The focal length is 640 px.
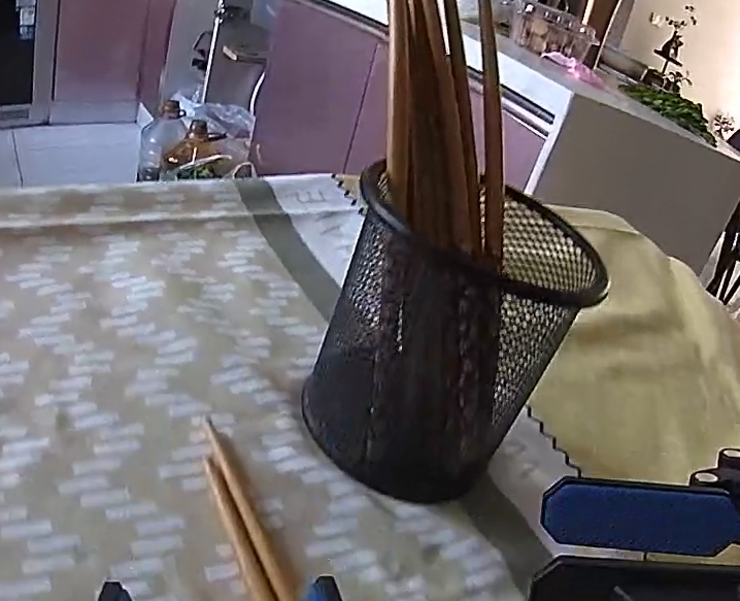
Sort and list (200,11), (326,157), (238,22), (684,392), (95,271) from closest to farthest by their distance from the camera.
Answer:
(95,271) → (684,392) → (326,157) → (238,22) → (200,11)

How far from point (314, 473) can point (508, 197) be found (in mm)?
129

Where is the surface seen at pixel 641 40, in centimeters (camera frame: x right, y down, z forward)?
(212.6, -202.1, 422.5)

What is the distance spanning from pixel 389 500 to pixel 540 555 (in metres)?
0.06

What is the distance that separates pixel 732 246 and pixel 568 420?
95.65 inches

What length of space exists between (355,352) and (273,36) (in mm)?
1312

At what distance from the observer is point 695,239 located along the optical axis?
1071 mm

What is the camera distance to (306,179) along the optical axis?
15.81 inches

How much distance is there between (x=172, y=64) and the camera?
197.5 cm

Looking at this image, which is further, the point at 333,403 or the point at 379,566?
the point at 333,403

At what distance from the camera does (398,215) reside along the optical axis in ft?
0.61

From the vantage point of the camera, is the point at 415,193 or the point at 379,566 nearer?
the point at 379,566

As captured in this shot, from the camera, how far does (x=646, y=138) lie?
83.0cm

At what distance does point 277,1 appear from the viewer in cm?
131.7

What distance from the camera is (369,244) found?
0.20 meters

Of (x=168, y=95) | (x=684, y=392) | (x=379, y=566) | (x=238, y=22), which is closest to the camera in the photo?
(x=379, y=566)

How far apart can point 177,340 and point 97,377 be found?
3.9 cm

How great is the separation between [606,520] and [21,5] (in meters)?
2.36

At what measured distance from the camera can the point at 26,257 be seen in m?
0.27

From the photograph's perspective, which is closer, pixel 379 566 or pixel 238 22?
pixel 379 566

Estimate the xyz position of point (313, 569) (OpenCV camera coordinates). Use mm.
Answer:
(-16, 84, 186)

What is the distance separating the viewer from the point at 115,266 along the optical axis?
11.14 inches

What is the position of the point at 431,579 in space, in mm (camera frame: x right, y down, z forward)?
(23, 91, 197)
